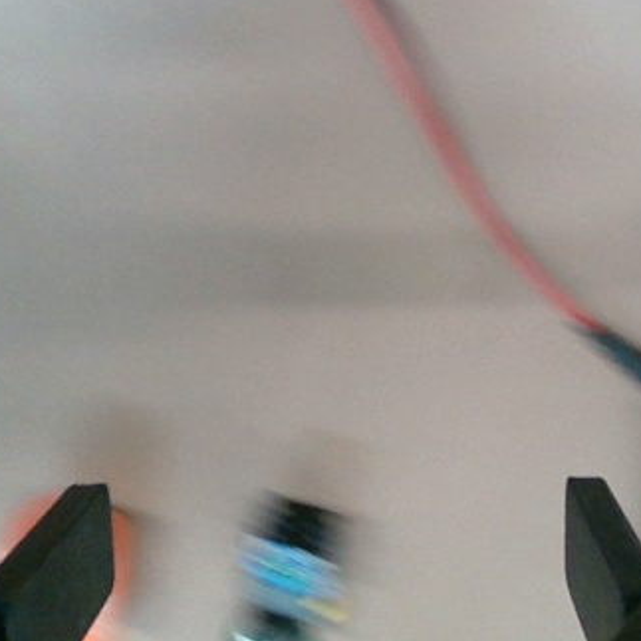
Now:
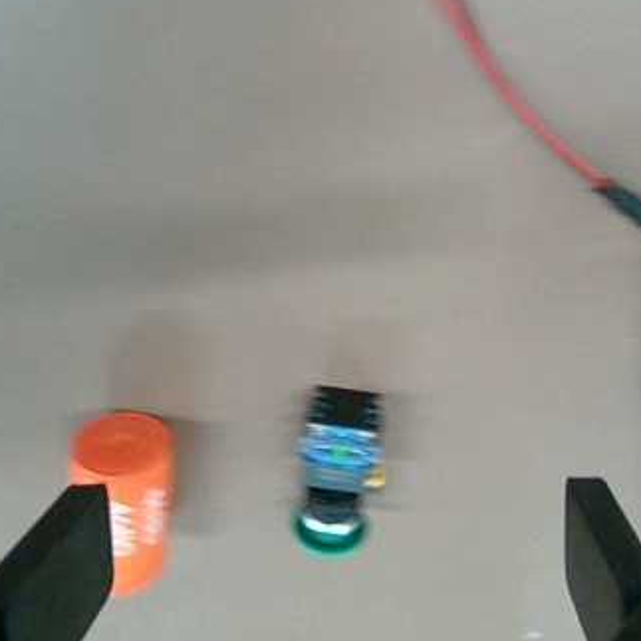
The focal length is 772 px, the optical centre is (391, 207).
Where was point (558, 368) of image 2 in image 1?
[532, 510]
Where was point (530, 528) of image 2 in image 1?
out of view
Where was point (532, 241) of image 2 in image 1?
[510, 374]
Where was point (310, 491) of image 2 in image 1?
[261, 613]
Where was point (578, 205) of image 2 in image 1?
[562, 341]
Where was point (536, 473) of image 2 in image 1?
[504, 617]
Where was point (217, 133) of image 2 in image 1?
[188, 232]
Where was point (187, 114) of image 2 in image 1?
[160, 209]
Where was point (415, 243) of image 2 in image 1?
[386, 363]
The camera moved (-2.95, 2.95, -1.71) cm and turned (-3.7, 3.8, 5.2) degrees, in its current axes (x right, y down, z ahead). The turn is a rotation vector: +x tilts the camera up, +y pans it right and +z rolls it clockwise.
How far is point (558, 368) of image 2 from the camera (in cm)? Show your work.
In image 1: (532, 510)
Lens distortion: small
Without the rotation = (532, 510) rotated by (3.7, -3.8, -5.2) degrees = (501, 440)
Shift in y = 440 − 368 = 72 px
Pixels from centre = 440 − 207 = 233 px
Depth = (focal length × move down − pixels from centre × move ahead) ÷ shift = (772 × 2.95 − 233 × (-1.71)) ÷ 72 = (2277.4 − (-398.43)) ÷ 72 = 2675.83 ÷ 72 = 37.2 cm
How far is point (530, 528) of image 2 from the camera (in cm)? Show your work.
In image 1: out of view, so can't triangulate
Estimated depth ≈ 41.2 cm
